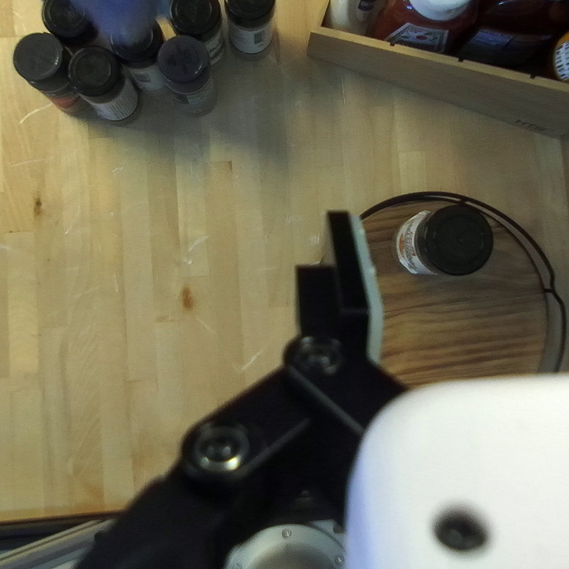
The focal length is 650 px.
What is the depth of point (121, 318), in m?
0.633
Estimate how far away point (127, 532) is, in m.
0.086
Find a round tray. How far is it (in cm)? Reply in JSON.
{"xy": [466, 320], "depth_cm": 62.3}
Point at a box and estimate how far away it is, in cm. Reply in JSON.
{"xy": [552, 107], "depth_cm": 59.1}
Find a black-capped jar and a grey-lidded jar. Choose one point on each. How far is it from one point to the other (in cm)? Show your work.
Black-capped jar: pixel (195, 10), depth ≈ 55.0 cm
Grey-lidded jar: pixel (182, 57), depth ≈ 54.2 cm
Difference in the image plane ≈ 4.2 cm
Depth difference = 55.0 − 54.2 = 0.8 cm
Straight-line distance = √(difference in the image plane² + depth difference²) = √(4.2² + 0.8²) = 4.3 cm
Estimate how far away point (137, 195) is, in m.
0.643
